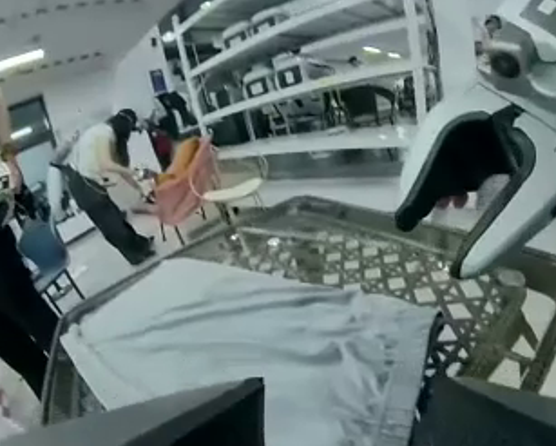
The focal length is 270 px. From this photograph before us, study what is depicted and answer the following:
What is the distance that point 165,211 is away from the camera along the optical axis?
7.755ft

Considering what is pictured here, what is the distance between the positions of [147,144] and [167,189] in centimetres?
311.4

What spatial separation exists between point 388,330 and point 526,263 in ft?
0.69

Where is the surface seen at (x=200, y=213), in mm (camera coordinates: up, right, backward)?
(119, -905, -3226)

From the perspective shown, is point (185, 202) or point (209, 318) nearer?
point (209, 318)

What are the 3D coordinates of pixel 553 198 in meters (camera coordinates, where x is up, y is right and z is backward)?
(0.016, 0.134, -0.092)

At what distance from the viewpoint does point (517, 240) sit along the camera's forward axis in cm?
10.6

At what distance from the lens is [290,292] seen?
0.33m

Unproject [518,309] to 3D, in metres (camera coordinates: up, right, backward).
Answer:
(-0.090, 0.251, -0.207)

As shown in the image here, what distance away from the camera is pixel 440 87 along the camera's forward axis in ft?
5.04

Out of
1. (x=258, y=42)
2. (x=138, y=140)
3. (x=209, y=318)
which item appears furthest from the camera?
(x=138, y=140)

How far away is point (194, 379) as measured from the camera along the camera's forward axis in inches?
10.16

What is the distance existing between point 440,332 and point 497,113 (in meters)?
0.21

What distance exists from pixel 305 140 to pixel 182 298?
184.9 centimetres

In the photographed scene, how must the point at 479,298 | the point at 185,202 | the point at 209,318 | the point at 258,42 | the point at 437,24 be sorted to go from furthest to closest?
1. the point at 185,202
2. the point at 258,42
3. the point at 437,24
4. the point at 209,318
5. the point at 479,298

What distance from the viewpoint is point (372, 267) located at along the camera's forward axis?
1.195ft

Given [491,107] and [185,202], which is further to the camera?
[185,202]

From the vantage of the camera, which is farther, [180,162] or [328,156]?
[328,156]

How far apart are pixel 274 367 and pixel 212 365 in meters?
0.07

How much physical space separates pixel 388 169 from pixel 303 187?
2.572ft

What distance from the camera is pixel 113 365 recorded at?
309 mm

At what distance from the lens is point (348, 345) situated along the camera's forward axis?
0.24 meters

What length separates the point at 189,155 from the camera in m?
2.50
